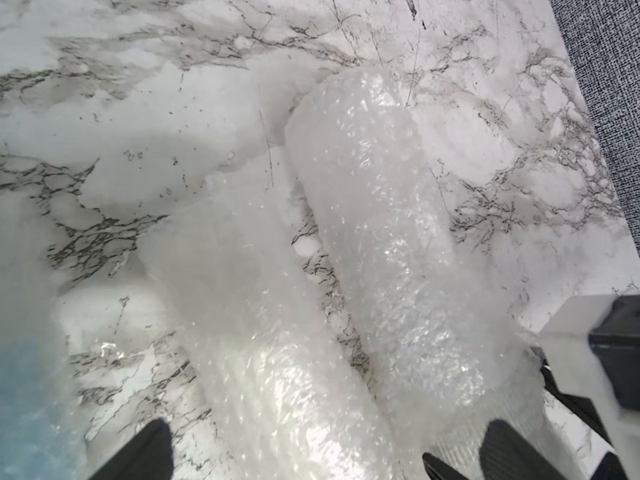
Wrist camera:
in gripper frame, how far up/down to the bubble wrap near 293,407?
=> 5.5 cm down
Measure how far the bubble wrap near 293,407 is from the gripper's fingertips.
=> 7.7 cm
